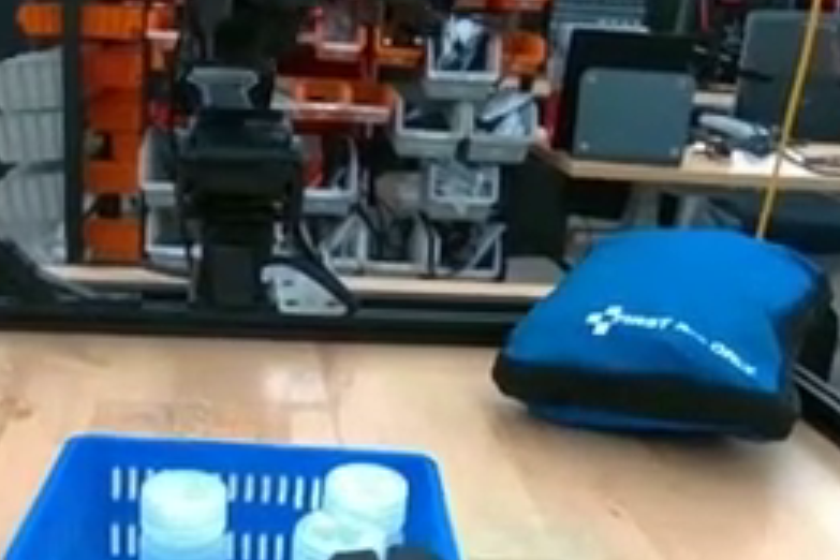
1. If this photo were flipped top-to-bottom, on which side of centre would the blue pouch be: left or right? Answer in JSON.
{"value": "right"}
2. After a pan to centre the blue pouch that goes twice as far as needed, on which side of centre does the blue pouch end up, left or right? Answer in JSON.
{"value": "left"}
